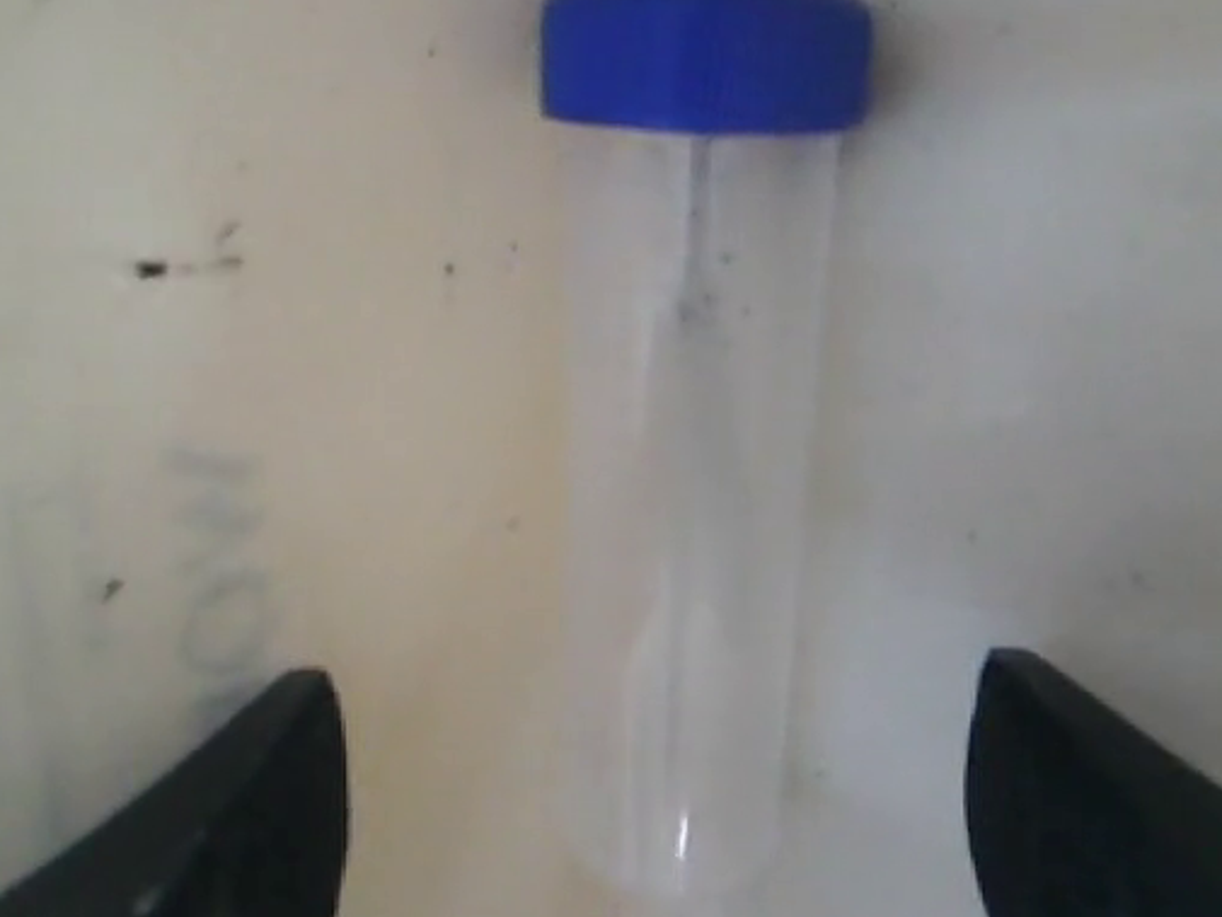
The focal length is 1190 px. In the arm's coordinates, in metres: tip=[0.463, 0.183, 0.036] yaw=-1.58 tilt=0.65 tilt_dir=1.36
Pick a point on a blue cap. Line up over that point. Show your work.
Blue cap: pixel (669, 56)
Where the gripper would land: (761, 671)
Offset right in the image ≈ 0.003 m
Offset up in the image ≈ 0.066 m
Image right, in the arm's axes = (cos(yaw), sin(yaw)) = (cos(-1.58), sin(-1.58)) = (-0.009, -1.000)
Image up, in the arm's axes = (-sin(yaw), cos(yaw)) = (1.000, -0.009)
Move = offset right * image right + offset up * image up = 0.003 * (-0.009, -1.000) + 0.066 * (1.000, -0.009) = (0.066, -0.004) m
New position = tip + move = (0.463, 0.183) + (0.066, -0.004) = (0.529, 0.179) m
Distance to move = sqrt(0.066^2 + (-0.004)^2) = 0.066 m
Lined up before moving (within 0.02 m)? 0.066 >= 0.02, so no
